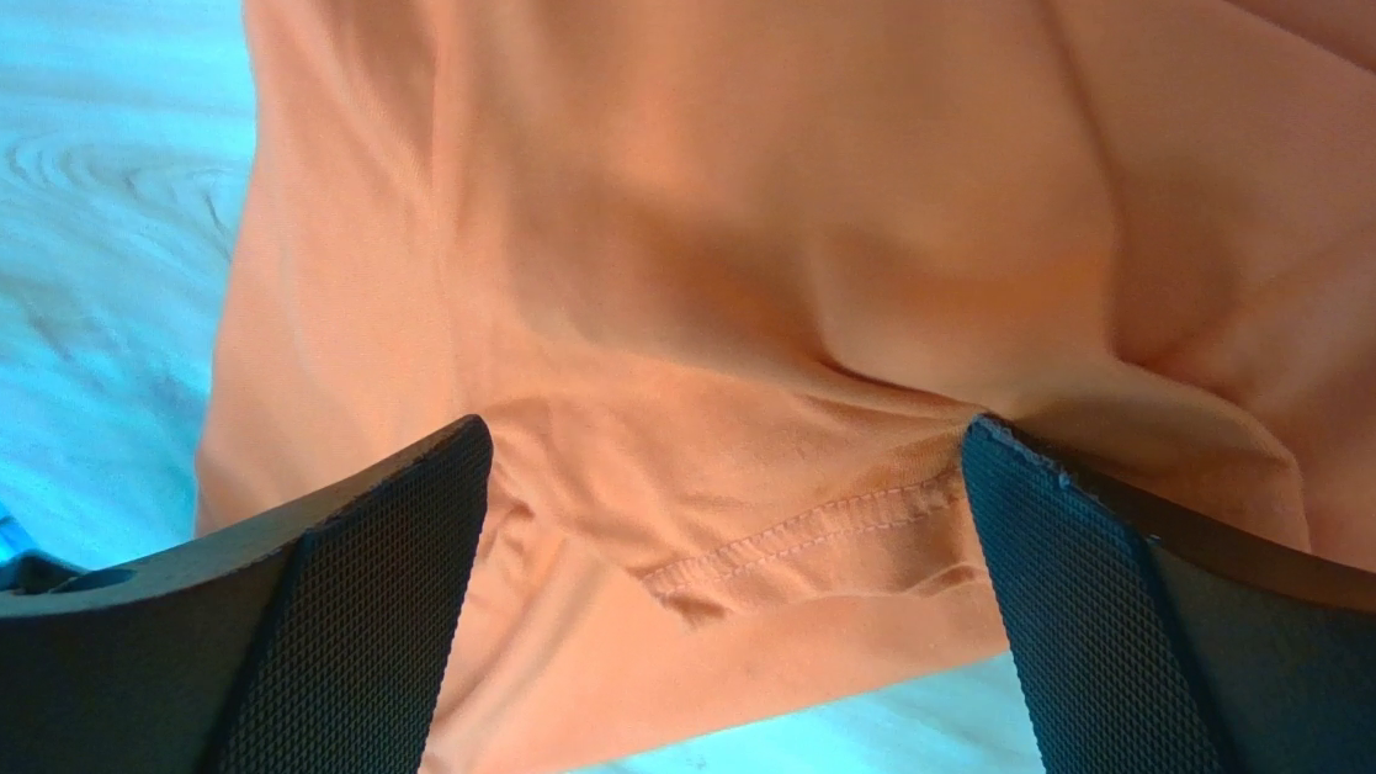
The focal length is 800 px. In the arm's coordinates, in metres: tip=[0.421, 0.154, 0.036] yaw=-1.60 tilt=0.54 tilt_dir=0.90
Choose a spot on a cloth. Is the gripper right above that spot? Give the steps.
Cloth: pixel (734, 163)
Going straight down, the gripper lands at: (751, 393)
Error right in the image ≈ -0.004 m
Error up in the image ≈ 0.045 m
Image right, in the arm's axes = (cos(yaw), sin(yaw)) = (cos(-1.60), sin(-1.60)) = (-0.029, -1.000)
Image up, in the arm's axes = (-sin(yaw), cos(yaw)) = (1.000, -0.029)
Move = error right × image right + error up × image up = -0.004 × (-0.029, -1.000) + 0.045 × (1.000, -0.029) = (0.045, 0.003) m
New position = tip + move = (0.421, 0.154) + (0.045, 0.003) = (0.466, 0.157) m
Distance to move = √(0.045² + 0.003²) = 0.045 m
Lined up (within 0.02 m)? 0.045 ≥ 0.02, so no
